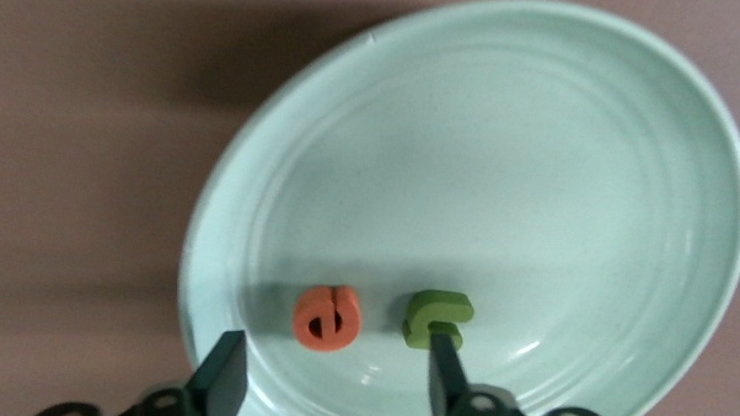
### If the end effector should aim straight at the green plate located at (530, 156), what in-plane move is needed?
0.067 m right / 0.068 m up.

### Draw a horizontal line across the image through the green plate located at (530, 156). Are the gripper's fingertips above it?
No.

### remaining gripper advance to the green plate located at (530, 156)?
0.010 m.

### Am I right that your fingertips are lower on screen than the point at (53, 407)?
No.

